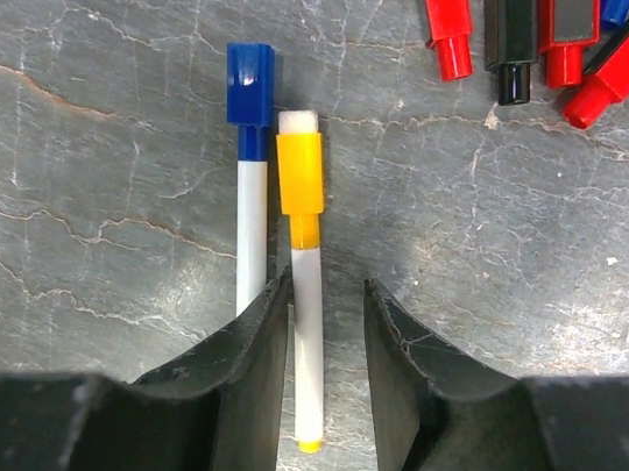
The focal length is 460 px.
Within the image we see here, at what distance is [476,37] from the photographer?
135 mm

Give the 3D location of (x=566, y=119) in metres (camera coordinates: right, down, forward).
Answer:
(0.078, -0.036, 0.137)

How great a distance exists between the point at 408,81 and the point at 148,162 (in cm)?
8.6

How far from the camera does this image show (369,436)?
16.1 centimetres

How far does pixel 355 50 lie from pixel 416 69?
0.02m

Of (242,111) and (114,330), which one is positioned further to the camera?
(114,330)

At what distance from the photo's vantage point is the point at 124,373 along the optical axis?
0.16 metres

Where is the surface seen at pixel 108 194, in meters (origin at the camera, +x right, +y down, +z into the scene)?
(-0.068, -0.013, 0.152)

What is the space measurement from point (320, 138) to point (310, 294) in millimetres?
48

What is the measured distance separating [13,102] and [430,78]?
0.13 meters

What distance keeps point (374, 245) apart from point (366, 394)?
5.3 cm

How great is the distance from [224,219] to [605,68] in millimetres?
120

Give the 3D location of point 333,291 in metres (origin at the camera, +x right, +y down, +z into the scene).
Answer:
(0.007, 0.019, 0.152)

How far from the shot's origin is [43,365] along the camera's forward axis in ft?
0.54

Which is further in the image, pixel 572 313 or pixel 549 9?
pixel 572 313

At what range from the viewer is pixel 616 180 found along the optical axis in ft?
0.46

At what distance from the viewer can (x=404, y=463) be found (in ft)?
0.22

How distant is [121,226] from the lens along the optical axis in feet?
0.51

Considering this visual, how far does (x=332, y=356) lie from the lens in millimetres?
156

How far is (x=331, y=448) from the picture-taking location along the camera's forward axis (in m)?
0.16
